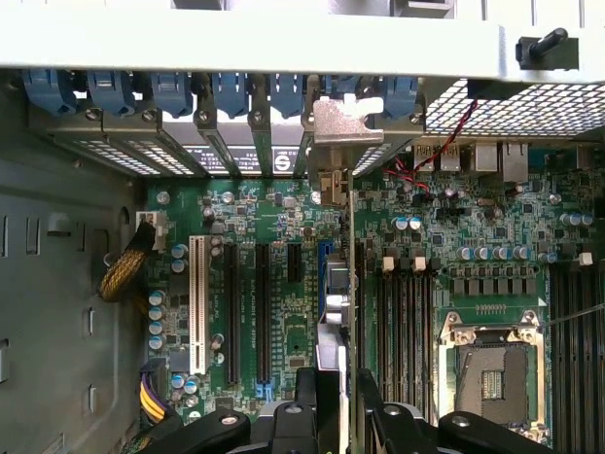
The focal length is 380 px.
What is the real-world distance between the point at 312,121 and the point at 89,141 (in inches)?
3.52

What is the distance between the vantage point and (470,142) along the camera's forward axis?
235mm

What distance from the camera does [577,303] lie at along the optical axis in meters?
0.26

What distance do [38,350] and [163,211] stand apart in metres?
0.12

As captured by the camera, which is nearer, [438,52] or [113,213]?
[438,52]

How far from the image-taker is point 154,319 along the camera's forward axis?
24.1 centimetres

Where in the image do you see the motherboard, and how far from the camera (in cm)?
[284,219], 25.6 cm

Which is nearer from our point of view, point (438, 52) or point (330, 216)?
point (438, 52)

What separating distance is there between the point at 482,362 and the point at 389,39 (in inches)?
9.13

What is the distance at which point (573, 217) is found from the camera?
26.8 cm

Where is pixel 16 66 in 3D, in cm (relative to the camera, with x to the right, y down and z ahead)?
(-7.5, -4.2, 10.0)

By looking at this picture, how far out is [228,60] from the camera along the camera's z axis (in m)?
0.10

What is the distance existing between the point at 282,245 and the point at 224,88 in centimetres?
13.9

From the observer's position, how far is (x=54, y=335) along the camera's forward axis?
158mm

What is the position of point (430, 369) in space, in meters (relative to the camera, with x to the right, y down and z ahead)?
(0.086, 0.097, 0.256)

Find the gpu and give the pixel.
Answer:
[336,287]

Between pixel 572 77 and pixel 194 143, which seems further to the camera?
pixel 194 143

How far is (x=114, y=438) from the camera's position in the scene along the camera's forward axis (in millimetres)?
211

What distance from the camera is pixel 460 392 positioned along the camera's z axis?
0.838 ft
